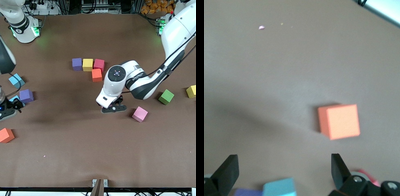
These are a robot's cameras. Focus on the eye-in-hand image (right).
which direction should the robot hand go, and how much, to face the light blue block located at 279,187 straight on Correction is 2.0 cm to the left and 13.7 cm down.
Suppose you drive the end effector forward by 8.7 cm. Would you still come up short of the light blue block located at 279,187? Reply YES or NO. YES
